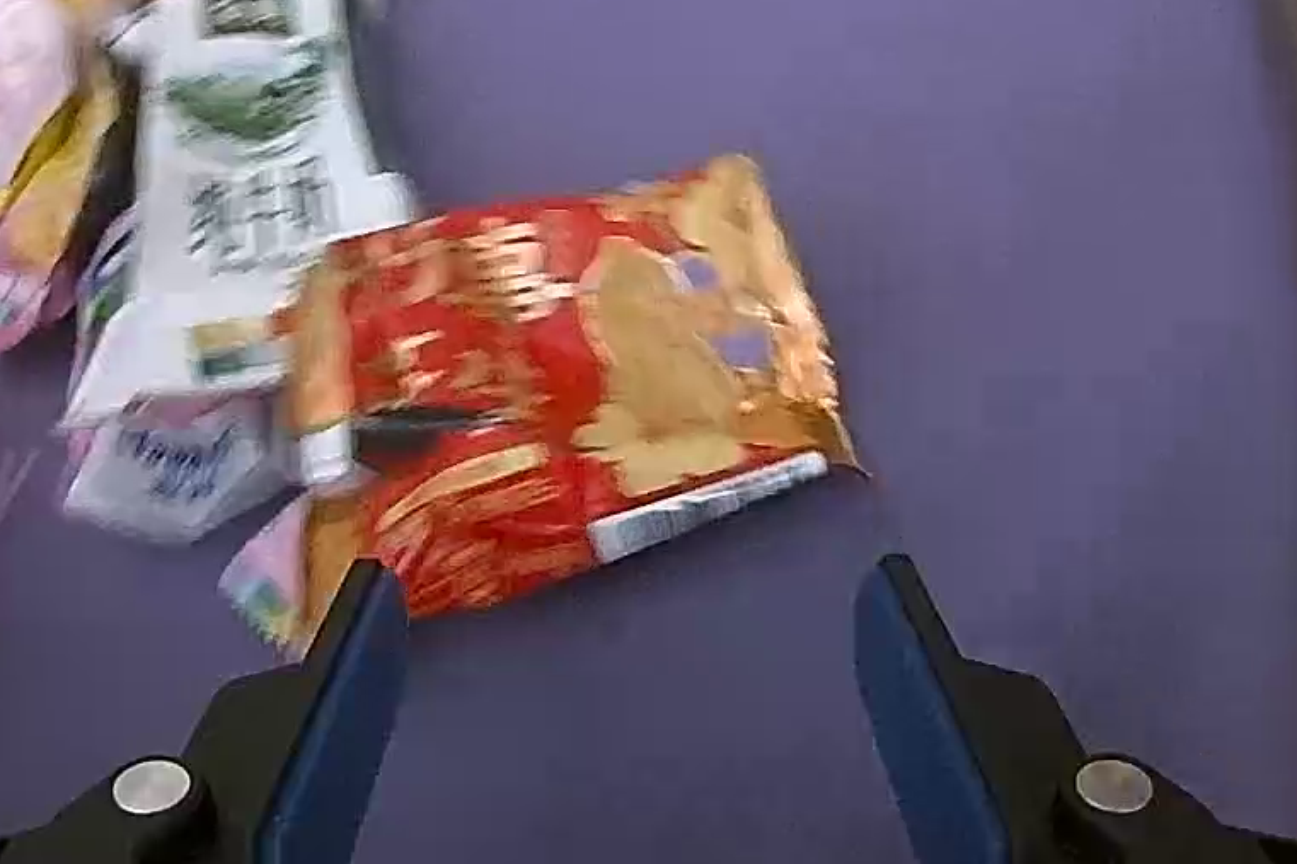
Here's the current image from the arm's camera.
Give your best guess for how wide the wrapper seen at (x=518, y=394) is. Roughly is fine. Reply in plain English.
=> In reality, the wrapper seen at (x=518, y=394) is 8 cm wide.
